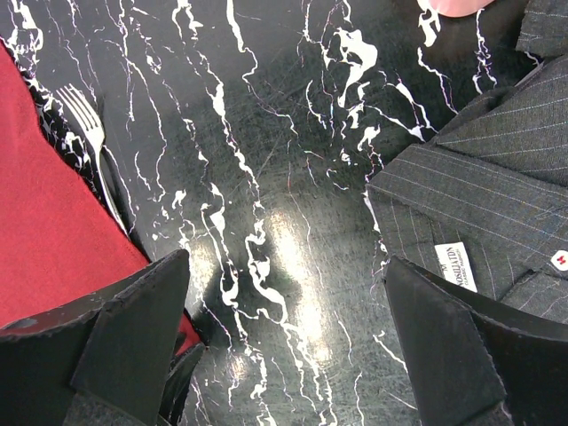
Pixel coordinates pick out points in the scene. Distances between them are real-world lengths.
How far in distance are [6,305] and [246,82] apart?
1.483 feet

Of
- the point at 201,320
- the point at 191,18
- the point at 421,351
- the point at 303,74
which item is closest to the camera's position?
the point at 421,351

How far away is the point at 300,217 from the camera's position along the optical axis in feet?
0.995

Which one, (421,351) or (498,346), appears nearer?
(498,346)

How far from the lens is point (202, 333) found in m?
0.362

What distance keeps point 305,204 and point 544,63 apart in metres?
0.186

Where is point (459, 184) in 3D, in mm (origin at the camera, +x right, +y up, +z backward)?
(103, 20, -208)

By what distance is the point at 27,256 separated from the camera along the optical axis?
1.429 feet

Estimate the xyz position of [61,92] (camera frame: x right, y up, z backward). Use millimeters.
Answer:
(-243, 134, -370)

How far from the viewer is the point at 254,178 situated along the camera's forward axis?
0.312m

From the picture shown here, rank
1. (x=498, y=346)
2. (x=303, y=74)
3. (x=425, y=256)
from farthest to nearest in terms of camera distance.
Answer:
1. (x=303, y=74)
2. (x=425, y=256)
3. (x=498, y=346)

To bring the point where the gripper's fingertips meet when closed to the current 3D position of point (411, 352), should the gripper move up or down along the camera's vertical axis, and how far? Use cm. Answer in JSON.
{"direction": "down", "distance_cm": 2.7}

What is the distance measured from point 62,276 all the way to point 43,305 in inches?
2.36

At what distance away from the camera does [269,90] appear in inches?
11.53

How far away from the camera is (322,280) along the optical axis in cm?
30.7

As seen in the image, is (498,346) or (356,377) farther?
(356,377)

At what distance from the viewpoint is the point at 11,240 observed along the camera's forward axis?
44.1cm

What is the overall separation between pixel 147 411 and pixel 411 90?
25.4 centimetres

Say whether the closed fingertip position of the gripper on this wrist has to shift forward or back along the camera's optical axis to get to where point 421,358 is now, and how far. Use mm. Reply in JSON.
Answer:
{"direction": "back", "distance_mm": 39}

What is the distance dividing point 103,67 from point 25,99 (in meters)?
0.120

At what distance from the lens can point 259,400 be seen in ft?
1.160

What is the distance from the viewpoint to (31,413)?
0.064 m

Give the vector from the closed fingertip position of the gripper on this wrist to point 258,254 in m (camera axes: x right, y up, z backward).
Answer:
(-0.025, -0.015, -0.174)

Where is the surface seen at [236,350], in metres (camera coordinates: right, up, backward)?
(-0.052, -0.135, -0.352)

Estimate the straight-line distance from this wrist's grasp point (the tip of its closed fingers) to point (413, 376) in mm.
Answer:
65

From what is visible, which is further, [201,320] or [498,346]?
[201,320]

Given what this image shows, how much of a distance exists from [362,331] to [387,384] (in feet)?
0.173
